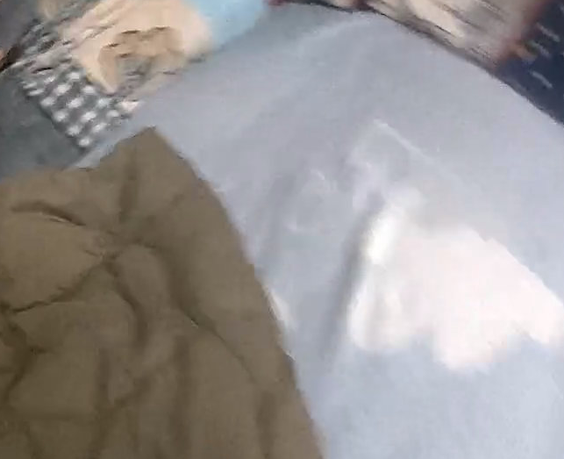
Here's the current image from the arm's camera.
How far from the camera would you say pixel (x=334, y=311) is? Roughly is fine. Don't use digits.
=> Thirty-one centimetres.
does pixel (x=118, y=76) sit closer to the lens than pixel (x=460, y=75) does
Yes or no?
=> No.
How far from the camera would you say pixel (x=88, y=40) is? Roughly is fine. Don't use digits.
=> Fifty-three centimetres.
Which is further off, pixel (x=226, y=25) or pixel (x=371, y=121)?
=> Pixel (x=226, y=25).
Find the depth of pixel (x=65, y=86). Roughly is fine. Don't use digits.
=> Fifty-two centimetres.
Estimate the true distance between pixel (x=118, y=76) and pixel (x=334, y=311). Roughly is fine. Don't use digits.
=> Thirty-six centimetres.
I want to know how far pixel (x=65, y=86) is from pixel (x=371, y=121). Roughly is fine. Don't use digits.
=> Thirty-one centimetres.
